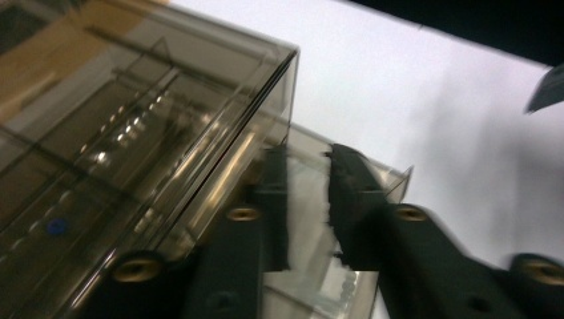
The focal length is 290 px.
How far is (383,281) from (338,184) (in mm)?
30

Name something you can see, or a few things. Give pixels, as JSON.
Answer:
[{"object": "box", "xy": [133, 133]}]

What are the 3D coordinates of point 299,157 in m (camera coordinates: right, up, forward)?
(0.013, 0.002, 0.217)

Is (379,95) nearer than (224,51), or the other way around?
(224,51)

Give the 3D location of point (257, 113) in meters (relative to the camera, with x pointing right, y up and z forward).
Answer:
(-0.010, 0.018, 0.114)

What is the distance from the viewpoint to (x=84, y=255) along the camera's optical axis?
6.48 inches

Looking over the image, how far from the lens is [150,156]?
198 mm

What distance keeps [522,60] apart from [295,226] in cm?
29.6

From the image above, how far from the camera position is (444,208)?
203mm

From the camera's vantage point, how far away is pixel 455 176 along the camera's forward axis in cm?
21.7

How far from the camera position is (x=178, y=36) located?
0.453 feet

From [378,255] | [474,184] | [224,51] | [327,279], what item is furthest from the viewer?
[474,184]

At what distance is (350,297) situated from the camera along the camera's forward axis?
16.9cm

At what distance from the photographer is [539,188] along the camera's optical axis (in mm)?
216

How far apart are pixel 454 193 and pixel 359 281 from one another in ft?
0.324

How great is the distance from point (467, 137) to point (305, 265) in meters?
0.172

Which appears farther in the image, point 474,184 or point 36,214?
point 474,184

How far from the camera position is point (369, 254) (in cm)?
7.9
